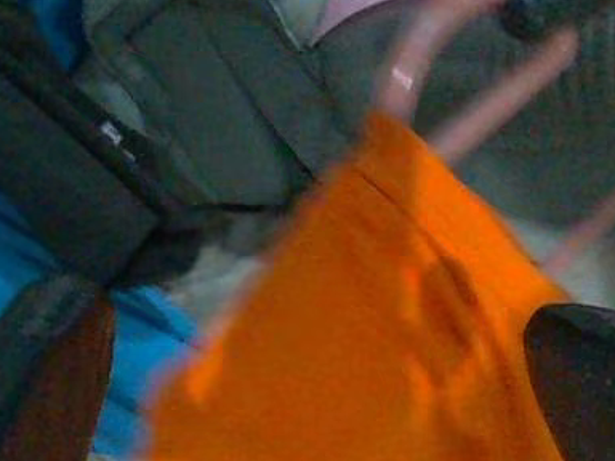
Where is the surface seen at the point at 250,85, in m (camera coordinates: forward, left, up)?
(1.054, 0.093, 0.231)

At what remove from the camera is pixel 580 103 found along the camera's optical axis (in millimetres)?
759

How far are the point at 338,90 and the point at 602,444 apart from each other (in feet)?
2.82

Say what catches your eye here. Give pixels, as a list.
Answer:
- orange cloth (354,456)

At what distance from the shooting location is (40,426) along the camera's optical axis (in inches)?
2.62

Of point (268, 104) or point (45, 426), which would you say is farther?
point (268, 104)

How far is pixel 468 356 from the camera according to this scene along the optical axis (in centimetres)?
13.4

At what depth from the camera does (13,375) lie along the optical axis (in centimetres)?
6.5

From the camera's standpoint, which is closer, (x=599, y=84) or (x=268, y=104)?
(x=599, y=84)

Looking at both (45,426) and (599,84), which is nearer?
(45,426)

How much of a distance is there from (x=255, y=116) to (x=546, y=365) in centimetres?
104.8

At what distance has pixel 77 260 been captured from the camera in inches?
25.04

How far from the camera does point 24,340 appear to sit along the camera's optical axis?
0.233 ft

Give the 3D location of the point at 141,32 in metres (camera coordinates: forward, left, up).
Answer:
(1.039, 0.264, 0.313)

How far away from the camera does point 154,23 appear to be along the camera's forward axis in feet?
3.31

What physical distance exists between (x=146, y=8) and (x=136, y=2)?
0.053 ft

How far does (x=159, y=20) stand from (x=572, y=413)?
39.84 inches

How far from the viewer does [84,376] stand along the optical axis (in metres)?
0.08
